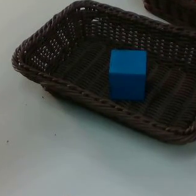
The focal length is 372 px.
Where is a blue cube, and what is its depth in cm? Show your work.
Position in the image: (126, 75)
Opposite edges: (126, 100), (129, 50)
Size in pixels = sqrt((129 - 126)**2 + (100 - 50)**2) = 50 px
Physical size ~ 6.9 cm
Depth = focal length * physical size / size in pixels = 372 * 6.9 / 50 = 51.3 cm
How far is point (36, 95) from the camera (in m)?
0.562
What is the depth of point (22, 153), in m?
0.490
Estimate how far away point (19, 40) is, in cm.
65.6
